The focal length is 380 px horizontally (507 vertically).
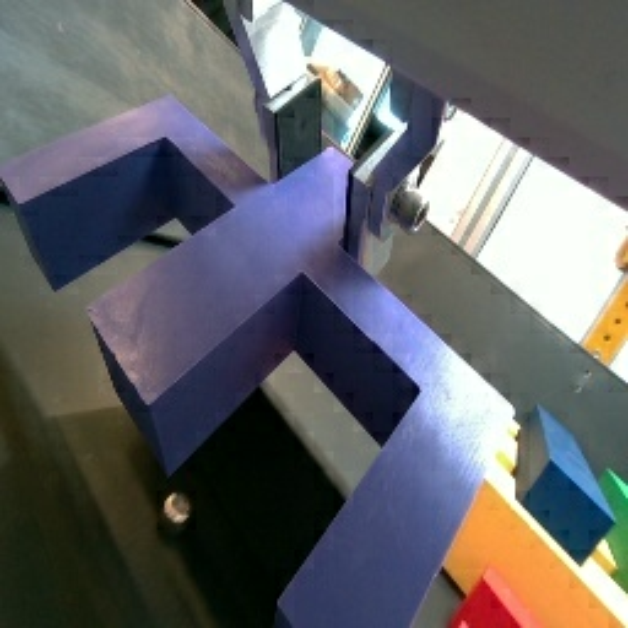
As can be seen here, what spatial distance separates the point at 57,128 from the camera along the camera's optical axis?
25.6 centimetres

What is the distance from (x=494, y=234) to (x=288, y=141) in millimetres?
514

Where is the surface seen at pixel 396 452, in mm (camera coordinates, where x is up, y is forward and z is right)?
(-34, 126, 29)

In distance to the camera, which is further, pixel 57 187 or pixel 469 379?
pixel 57 187

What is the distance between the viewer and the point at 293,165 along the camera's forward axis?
20.0cm

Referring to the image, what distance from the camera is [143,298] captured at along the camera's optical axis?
14.3 cm

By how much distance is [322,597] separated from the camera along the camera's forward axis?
0.337 ft

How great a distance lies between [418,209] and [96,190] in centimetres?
15.2

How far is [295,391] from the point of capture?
29.0 cm

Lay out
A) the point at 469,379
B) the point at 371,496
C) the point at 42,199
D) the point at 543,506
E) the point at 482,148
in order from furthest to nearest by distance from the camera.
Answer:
the point at 482,148
the point at 543,506
the point at 42,199
the point at 469,379
the point at 371,496

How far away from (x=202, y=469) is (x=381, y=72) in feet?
9.149

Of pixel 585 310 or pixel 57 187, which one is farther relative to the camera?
pixel 585 310

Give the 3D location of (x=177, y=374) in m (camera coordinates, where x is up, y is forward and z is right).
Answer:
(-0.015, 0.129, -0.044)

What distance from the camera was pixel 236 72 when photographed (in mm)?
451

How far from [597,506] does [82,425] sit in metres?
0.257

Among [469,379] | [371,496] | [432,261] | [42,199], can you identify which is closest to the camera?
[371,496]

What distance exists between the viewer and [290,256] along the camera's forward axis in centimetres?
16.4

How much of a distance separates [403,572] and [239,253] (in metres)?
0.107

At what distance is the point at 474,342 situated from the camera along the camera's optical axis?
0.514 m

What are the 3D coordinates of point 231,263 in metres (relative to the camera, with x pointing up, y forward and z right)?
(0.015, 0.157, -0.031)

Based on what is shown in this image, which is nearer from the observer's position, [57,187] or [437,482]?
[437,482]

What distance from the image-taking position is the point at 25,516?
0.113m

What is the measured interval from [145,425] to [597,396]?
1.692ft
